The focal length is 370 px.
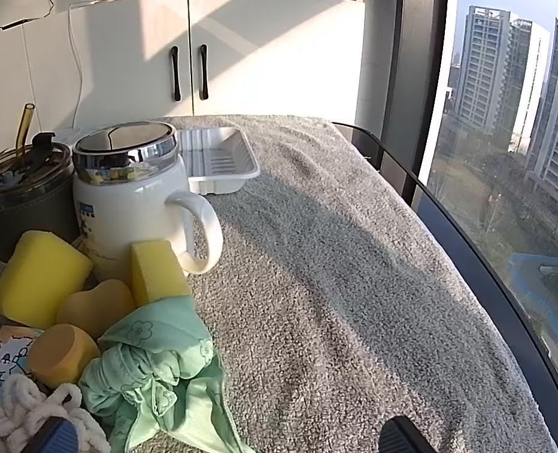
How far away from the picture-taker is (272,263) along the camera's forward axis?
1.035 feet

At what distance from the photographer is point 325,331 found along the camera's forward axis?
0.250 metres

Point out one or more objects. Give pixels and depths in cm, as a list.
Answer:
- crumpled green cloth [160,378]: 15.9 cm
- white ceramic mug [136,204]: 22.7 cm

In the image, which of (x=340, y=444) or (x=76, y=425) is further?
(x=340, y=444)

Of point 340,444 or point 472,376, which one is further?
point 472,376

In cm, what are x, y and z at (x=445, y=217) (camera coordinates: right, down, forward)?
(21.7, -2.2, 44.7)

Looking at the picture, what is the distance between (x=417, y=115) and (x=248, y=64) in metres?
0.398

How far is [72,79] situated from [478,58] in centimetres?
95.7

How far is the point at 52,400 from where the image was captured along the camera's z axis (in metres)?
0.131

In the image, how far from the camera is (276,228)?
0.363 meters

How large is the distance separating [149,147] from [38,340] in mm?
136

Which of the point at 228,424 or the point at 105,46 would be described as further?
the point at 105,46

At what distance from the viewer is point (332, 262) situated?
1.064 ft

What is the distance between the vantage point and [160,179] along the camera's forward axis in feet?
0.766

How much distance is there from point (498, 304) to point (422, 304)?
0.312 ft

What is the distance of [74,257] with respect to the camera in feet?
0.758

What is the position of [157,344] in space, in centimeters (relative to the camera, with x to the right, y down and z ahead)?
(-5.6, 5.3, 15.4)

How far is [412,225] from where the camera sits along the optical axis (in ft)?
1.303
